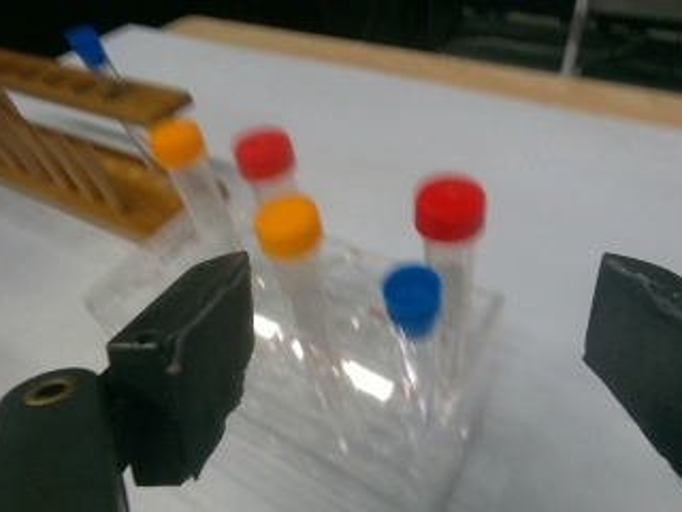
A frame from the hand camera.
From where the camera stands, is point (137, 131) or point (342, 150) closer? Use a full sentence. Between point (137, 131) and point (342, 150), the one more in the foreground is point (137, 131).
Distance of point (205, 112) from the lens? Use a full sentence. Point (205, 112) has a depth from the camera of 17.9 inches.
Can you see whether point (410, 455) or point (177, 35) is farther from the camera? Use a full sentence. For point (410, 455) versus point (177, 35), the deeper object is point (177, 35).
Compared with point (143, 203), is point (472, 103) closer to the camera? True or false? False.
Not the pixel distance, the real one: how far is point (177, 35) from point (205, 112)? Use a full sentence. A straight line from point (177, 35) to point (205, 112) would be 10.9 inches long.
